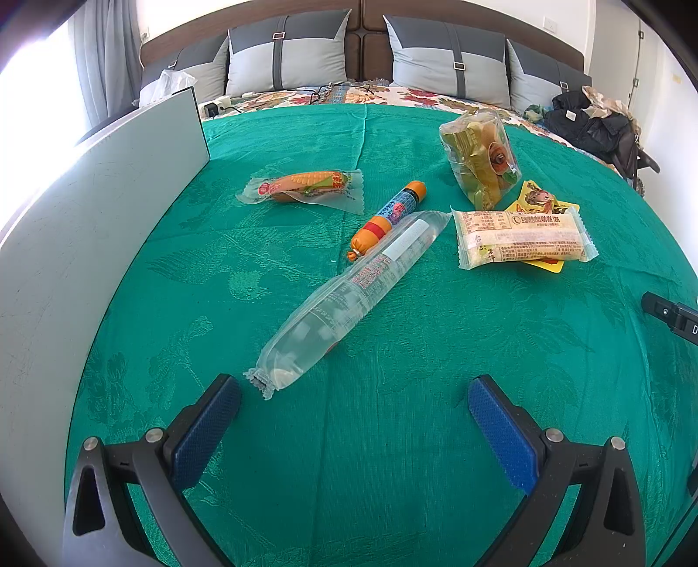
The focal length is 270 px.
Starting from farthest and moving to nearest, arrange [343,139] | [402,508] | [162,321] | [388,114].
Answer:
[388,114], [343,139], [162,321], [402,508]

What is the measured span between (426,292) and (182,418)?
0.13 meters

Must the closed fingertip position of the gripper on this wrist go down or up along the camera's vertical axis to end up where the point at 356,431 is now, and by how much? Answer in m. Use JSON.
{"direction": "down", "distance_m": 0.019}

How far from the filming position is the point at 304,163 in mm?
234

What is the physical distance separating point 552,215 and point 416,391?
0.14m

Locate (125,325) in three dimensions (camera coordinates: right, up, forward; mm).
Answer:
(-147, -16, 128)

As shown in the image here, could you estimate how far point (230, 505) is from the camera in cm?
7.9

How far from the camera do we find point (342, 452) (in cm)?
9.6

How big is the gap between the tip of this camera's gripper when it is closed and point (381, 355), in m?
0.02

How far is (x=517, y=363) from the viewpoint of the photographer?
0.381ft

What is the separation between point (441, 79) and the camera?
2.576 feet

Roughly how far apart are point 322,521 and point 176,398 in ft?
0.29

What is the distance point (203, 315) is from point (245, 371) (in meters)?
0.04

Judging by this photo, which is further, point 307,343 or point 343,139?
point 343,139

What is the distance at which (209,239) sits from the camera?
17.1 centimetres

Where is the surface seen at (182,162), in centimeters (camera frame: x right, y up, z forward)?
(-17.4, 14.0, 20.8)

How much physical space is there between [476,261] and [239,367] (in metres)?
0.14

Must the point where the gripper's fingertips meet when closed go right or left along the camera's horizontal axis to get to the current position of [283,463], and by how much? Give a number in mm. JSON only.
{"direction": "left", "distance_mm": 28}

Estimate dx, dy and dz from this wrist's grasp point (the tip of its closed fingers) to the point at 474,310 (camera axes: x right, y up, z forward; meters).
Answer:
(0.067, 0.029, 0.005)

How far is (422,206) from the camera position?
0.19 meters

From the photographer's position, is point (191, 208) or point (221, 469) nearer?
point (221, 469)

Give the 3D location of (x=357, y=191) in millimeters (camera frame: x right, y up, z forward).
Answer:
(4, 80, 188)

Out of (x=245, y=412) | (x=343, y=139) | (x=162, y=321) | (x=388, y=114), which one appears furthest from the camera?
(x=388, y=114)

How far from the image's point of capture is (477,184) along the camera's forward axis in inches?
6.62

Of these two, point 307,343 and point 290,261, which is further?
point 290,261

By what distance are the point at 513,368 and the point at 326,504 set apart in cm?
10.7

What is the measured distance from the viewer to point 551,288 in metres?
0.14
